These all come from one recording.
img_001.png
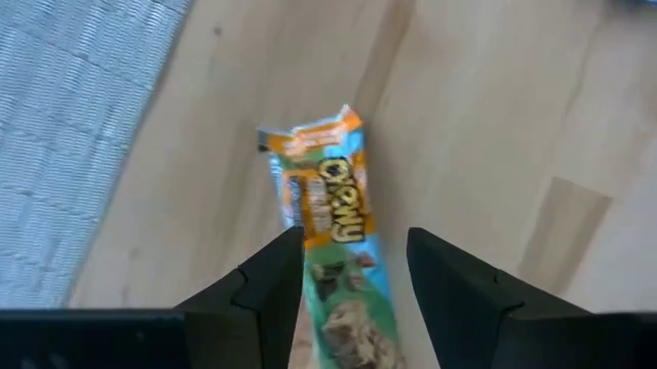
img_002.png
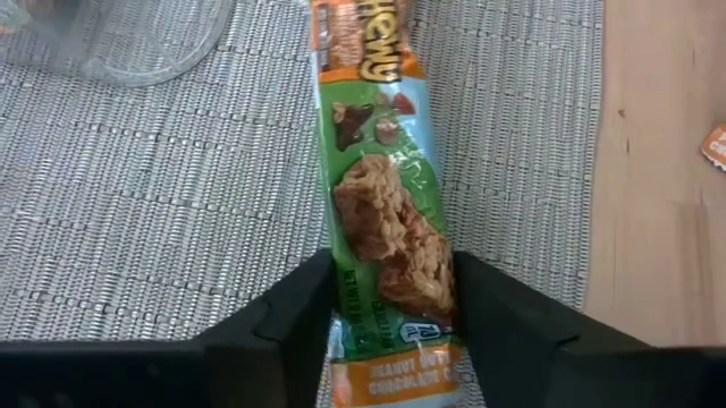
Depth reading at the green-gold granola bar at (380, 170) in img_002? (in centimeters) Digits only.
9.2

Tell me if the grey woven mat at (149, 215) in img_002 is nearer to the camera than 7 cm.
no

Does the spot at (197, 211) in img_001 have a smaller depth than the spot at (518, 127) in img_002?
no

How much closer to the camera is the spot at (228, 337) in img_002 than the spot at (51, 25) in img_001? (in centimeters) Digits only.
5.8

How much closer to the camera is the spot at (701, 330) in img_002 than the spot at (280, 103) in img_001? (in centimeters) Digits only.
3.3

